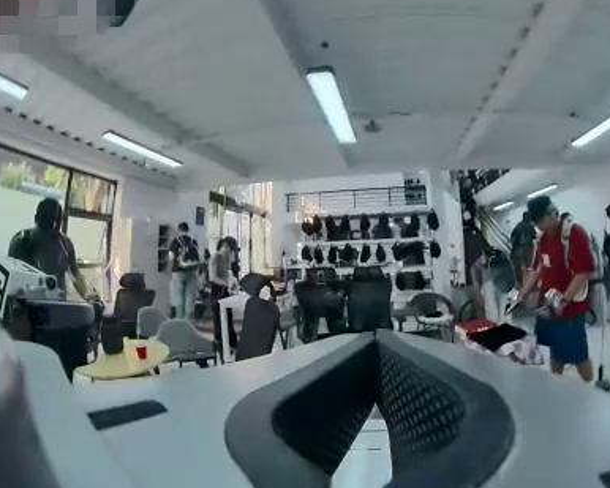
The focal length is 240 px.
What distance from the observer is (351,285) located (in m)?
2.55

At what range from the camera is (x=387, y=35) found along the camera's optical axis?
1.32 m

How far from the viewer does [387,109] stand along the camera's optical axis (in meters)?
2.32

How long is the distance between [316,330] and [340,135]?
2.01m

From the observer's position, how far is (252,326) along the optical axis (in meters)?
1.49

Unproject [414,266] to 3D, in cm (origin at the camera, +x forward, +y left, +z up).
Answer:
(304.1, -148.2, -33.4)

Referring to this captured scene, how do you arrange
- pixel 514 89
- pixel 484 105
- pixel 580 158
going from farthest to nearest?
pixel 580 158 → pixel 484 105 → pixel 514 89

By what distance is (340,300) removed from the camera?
233.6 centimetres

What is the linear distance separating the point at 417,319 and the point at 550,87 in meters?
3.10

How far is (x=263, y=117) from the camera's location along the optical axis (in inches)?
104.75

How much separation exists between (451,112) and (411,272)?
2.13 meters

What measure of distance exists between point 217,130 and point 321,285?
2.38m

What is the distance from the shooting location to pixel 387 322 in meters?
2.37

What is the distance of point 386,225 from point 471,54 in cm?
229.6

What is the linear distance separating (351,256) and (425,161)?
2082 mm

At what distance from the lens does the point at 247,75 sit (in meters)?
1.92

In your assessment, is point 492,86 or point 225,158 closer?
point 492,86

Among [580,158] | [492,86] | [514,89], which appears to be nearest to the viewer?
[514,89]

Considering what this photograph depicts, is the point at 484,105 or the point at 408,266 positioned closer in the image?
the point at 484,105

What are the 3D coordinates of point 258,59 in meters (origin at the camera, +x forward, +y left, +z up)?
(1.713, 0.479, 1.511)

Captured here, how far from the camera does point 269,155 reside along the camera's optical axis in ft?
12.35

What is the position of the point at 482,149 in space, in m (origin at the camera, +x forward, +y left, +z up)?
(2.918, -2.792, 1.517)

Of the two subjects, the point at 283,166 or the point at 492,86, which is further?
the point at 283,166
